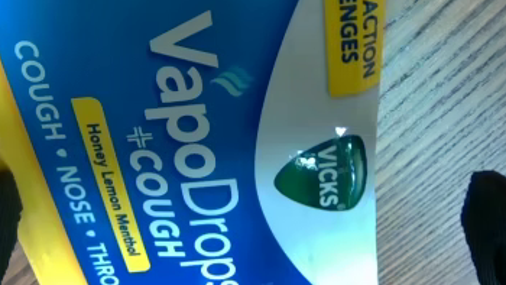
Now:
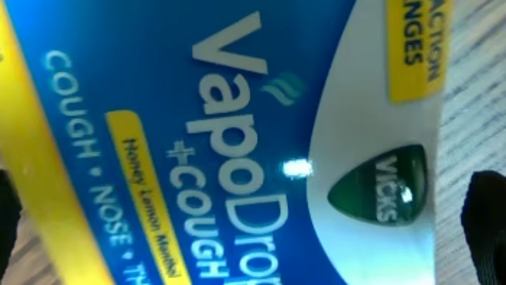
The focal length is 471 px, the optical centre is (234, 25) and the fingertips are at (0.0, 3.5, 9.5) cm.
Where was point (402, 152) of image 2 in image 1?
[341, 142]
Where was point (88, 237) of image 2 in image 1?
[55, 216]
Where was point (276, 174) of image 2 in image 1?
[227, 159]
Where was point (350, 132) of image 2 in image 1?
[294, 122]
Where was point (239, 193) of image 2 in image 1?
[193, 177]
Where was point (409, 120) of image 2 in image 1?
[347, 113]
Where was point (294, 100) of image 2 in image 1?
[242, 92]
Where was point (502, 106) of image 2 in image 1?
[446, 90]
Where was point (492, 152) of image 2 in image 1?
[440, 134]
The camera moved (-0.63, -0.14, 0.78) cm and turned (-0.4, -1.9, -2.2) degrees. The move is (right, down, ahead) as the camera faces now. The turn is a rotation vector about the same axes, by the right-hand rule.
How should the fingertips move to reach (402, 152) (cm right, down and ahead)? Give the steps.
Match in image 1: (341, 142)
Lens distortion: small
Corrected for the turn = (341, 142) rotated by (0.4, 1.9, 2.2) degrees = (353, 144)
Shift in x = 353 - 402 = -49 px
Pixels from centre = 353 - 234 = 119 px
Depth = (focal length * move right - pixels from centre * move ahead) / shift = (471 * (-0.63) - 119 * 0.78) / (-49) = (-296.73 - 92.82) / (-49) = -389.55 / (-49) = 8.0 cm
Right of the camera = (x - centre x) * depth / focal length = (402 - 234) * 8.0 / 471 = 2.9 cm
Down from the camera = (y - centre y) * depth / focal length = (152 - 25) * 8.0 / 471 = 2.2 cm
From the fingertips = (right, down, depth) - fingertips = (2.9, 2.2, 8.0) - (0.0, 3.5, 9.5) = (2.9, -1.3, -1.5) cm
Between the fingers? no
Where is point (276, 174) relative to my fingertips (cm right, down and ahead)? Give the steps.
Match in image 1: (227, 159)
Lens distortion: small
Corrected for the turn = (227, 159) rotated by (0.4, 1.9, 2.2) degrees = (238, 155)
Shift in x = 238 - 276 = -38 px
Pixels from centre = 238 - 234 = 4 px
Depth = (focal length * move right - pixels from centre * move ahead) / shift = (471 * (-0.63) - 4 * 0.78) / (-38) = (-296.73 - 3.12) / (-38) = -299.85 / (-38) = 7.9 cm
Right of the camera = (x - centre x) * depth / focal length = (276 - 234) * 7.9 / 471 = 0.7 cm
Down from the camera = (y - centre y) * depth / focal length = (174 - 25) * 7.9 / 471 = 2.5 cm
From the fingertips = (right, down, depth) - fingertips = (0.7, 2.5, 7.9) - (0.0, 3.5, 9.5) = (0.7, -1.0, -1.6) cm
Between the fingers? maybe
